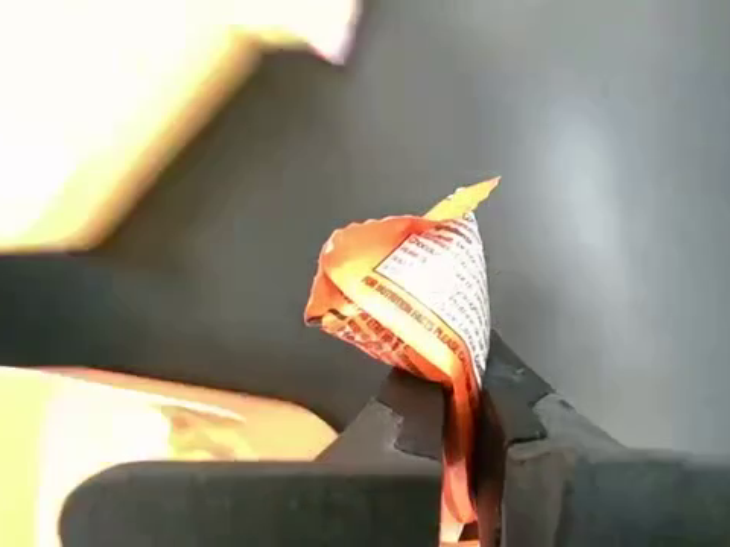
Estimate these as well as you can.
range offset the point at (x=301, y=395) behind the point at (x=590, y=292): 5 cm.
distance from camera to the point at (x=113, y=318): 38 cm.
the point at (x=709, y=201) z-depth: 26 cm.
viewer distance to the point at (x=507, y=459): 6 cm.
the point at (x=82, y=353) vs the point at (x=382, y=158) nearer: The point at (x=382, y=158).
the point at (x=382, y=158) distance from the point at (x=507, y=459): 28 cm.
